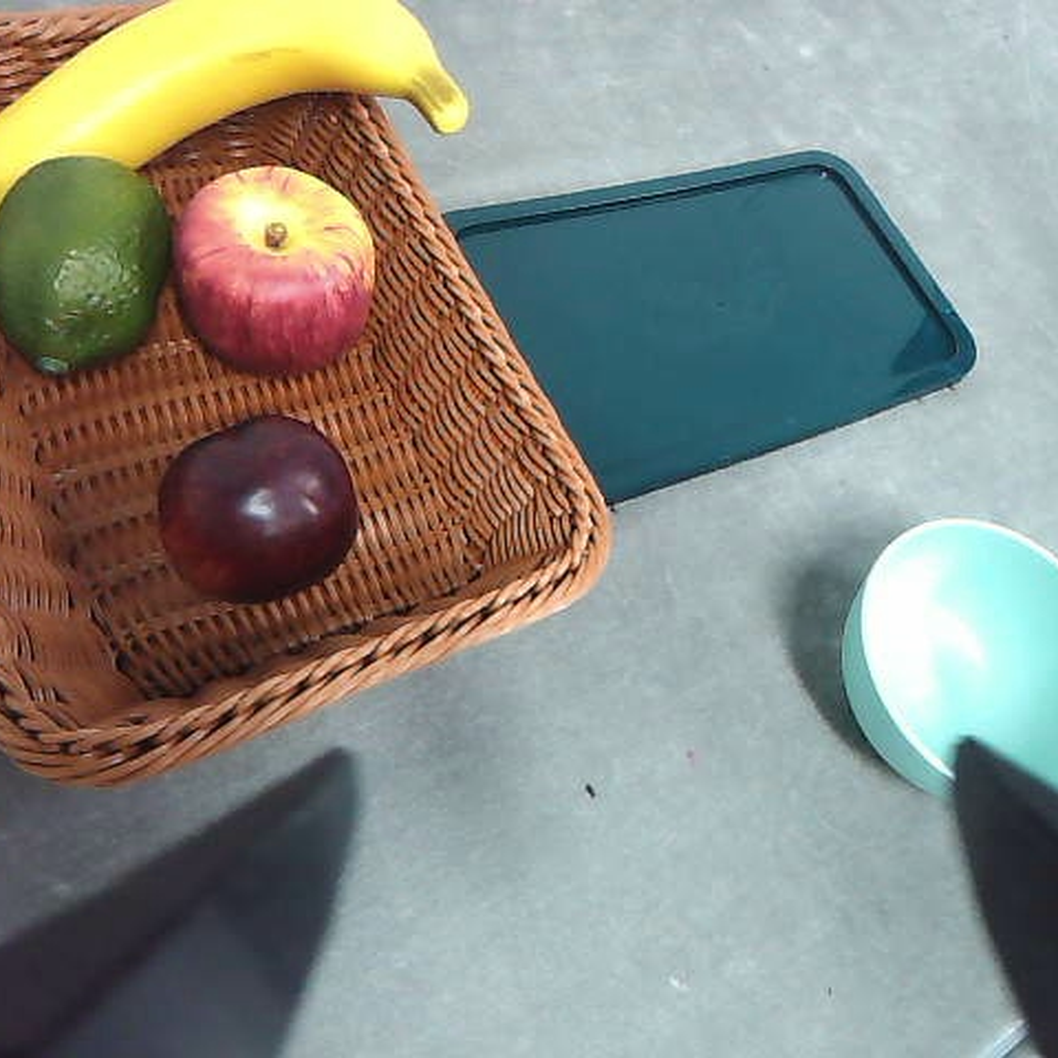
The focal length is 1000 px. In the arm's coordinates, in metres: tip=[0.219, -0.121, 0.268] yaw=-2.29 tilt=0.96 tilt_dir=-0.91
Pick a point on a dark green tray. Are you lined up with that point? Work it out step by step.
Dark green tray: pixel (708, 309)
Where the gripper would land if lowered straight down: (457, 1028)
Offset right in the image ≈ 0.088 m
Offset up in the image ≈ 0.323 m
Image right, in the arm's axes = (cos(yaw), sin(yaw)) = (cos(-2.29), sin(-2.29)) = (-0.659, -0.752)
Image up, in the arm's axes = (-sin(yaw), cos(yaw)) = (0.752, -0.659)
Move = offset right * image right + offset up * image up = 0.088 * (-0.659, -0.752) + 0.323 * (0.752, -0.659) = (0.185, -0.279) m
Target = tip + move = (0.219, -0.121) + (0.185, -0.279) = (0.404, -0.400) m
Distance to move = sqrt(0.185^2 + (-0.279)^2) = 0.335 m
Lined up (within 0.02 m)? 0.335 >= 0.02, so no
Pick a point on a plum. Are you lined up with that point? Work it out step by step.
Plum: pixel (258, 508)
Where the gripper would land if lowered straight down: (457, 1028)
Offset right in the image ≈ -0.083 m
Offset up in the image ≈ 0.132 m
Image right, in the arm's axes = (cos(yaw), sin(yaw)) = (cos(-2.29), sin(-2.29)) = (-0.659, -0.752)
Image up, in the arm's axes = (-sin(yaw), cos(yaw)) = (0.752, -0.659)
Move = offset right * image right + offset up * image up = -0.083 * (-0.659, -0.752) + 0.132 * (0.752, -0.659) = (0.154, -0.025) m
Target = tip + move = (0.219, -0.121) + (0.154, -0.025) = (0.373, -0.146) m
Distance to move = sqrt(0.154^2 + (-0.025)^2) = 0.156 m
Lined up (within 0.02 m)? 0.156 >= 0.02, so no
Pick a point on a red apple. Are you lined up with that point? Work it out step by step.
Red apple: pixel (274, 265)
Where the gripper would land if lowered straight down: (457, 1028)
Offset right in the image ≈ -0.096 m
Offset up in the image ≈ 0.222 m
Image right, in the arm's axes = (cos(yaw), sin(yaw)) = (cos(-2.29), sin(-2.29)) = (-0.659, -0.752)
Image up, in the arm's axes = (-sin(yaw), cos(yaw)) = (0.752, -0.659)
Move = offset right * image right + offset up * image up = -0.096 * (-0.659, -0.752) + 0.222 * (0.752, -0.659) = (0.230, -0.074) m
Target = tip + move = (0.219, -0.121) + (0.230, -0.074) = (0.449, -0.195) m
Distance to move = sqrt(0.230^2 + (-0.074)^2) = 0.242 m
Lined up (within 0.02 m)? 0.242 >= 0.02, so no
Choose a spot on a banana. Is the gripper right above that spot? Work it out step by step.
Banana: pixel (181, 73)
Where the gripper would land if lowered straight down: (457, 1028)
Offset right in the image ≈ -0.144 m
Offset up in the image ≈ 0.302 m
Image right, in the arm's axes = (cos(yaw), sin(yaw)) = (cos(-2.29), sin(-2.29)) = (-0.659, -0.752)
Image up, in the arm's axes = (-sin(yaw), cos(yaw)) = (0.752, -0.659)
Move = offset right * image right + offset up * image up = -0.144 * (-0.659, -0.752) + 0.302 * (0.752, -0.659) = (0.322, -0.091) m
Target = tip + move = (0.219, -0.121) + (0.322, -0.091) = (0.541, -0.212) m
Distance to move = sqrt(0.322^2 + (-0.091)^2) = 0.335 m
Lined up (within 0.02 m)? 0.335 >= 0.02, so no
